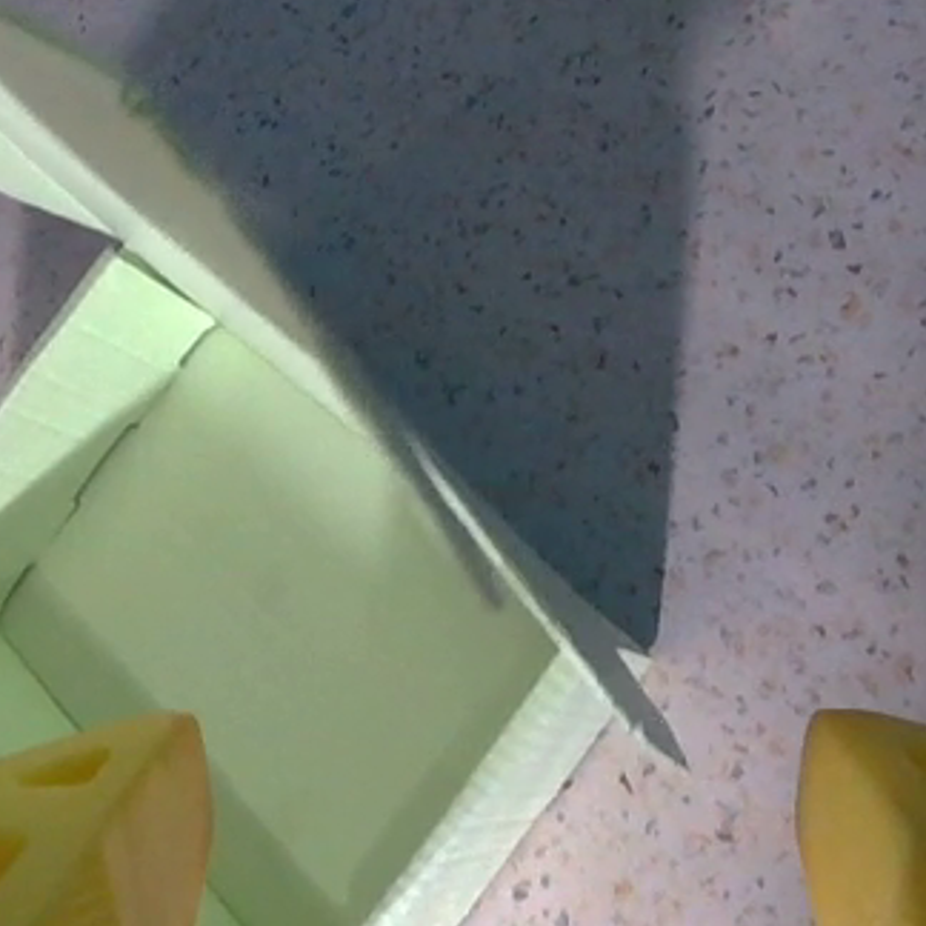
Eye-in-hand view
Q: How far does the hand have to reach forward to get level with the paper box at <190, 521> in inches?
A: 6.4
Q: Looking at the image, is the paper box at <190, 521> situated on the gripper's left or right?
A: left
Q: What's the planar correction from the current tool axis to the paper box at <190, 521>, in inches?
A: left by 3.0, down by 3.5
